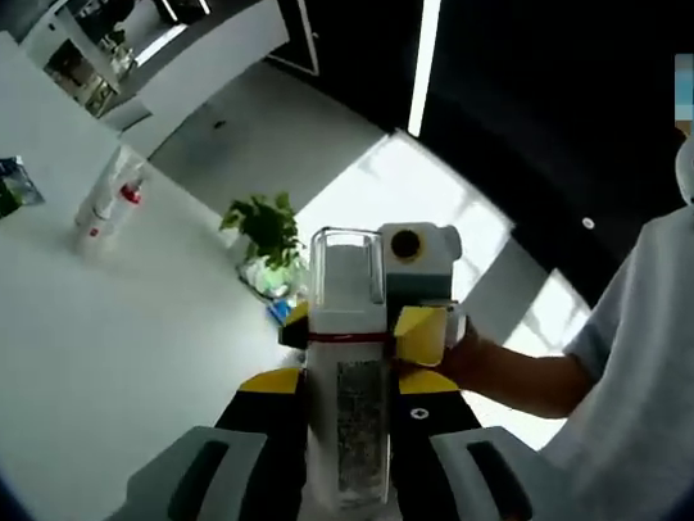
the white bottle seen at (348, 297) z-depth = 0.3 feet
nearer the camera, the small potted plant seen at (268, 239) or the spot at (477, 98) = the small potted plant seen at (268, 239)
the spot at (513, 222) camera distance = 8.4 feet
the spot at (429, 44) distance from lens = 4.5 feet
the spot at (318, 40) camera depth = 8.0 feet
range to the spot at (230, 59) = 6.9 feet
